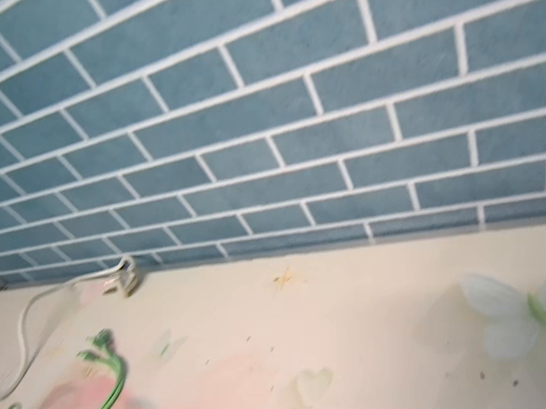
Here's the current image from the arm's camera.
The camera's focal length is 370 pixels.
Q: Guess how far the point at [52, 64] is from the lens. Measure in centimeters.
A: It's 42.4 centimetres away.
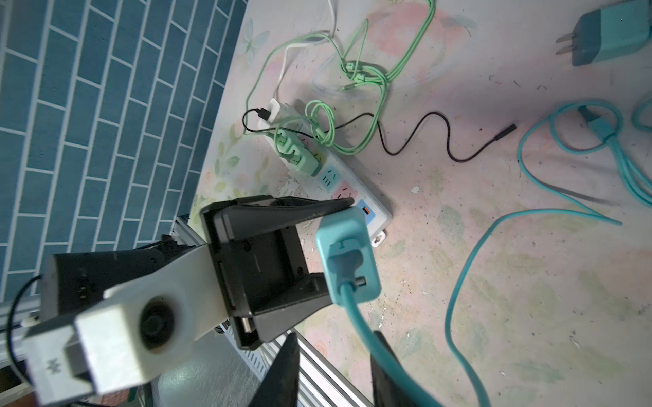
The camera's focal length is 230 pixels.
Q: Guess how far the point at [328, 204] is from the lens. Measure in centimeters.
A: It's 13.9 centimetres away.
